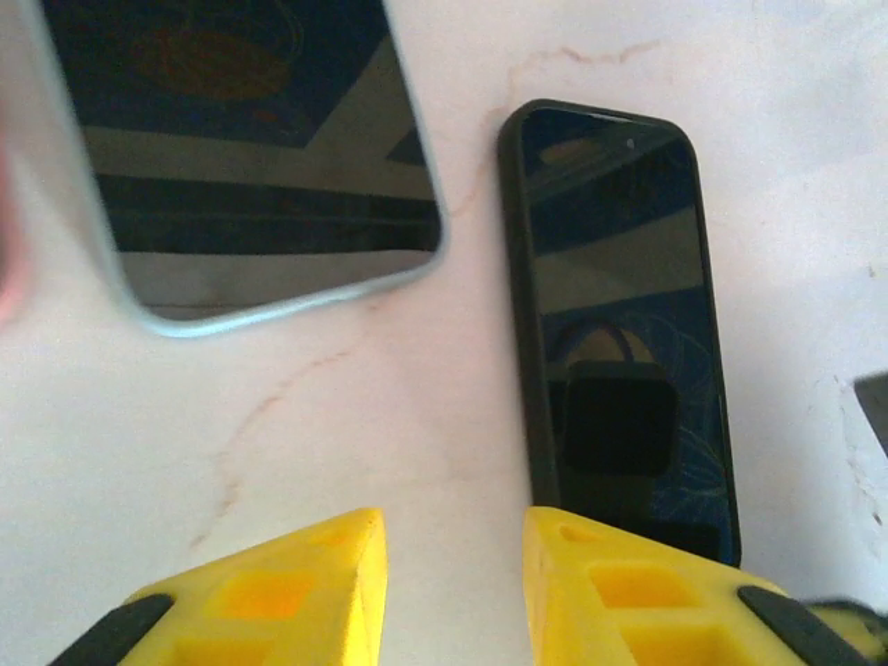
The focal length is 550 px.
The sideways and vertical offset from the gripper's axis to the black phone case at (529, 336) is 2.1 cm right and 0.8 cm up.
Projected onto the approach axis, the distance from the fingertips to the black phone case at (529, 336) comes to 6.2 cm.
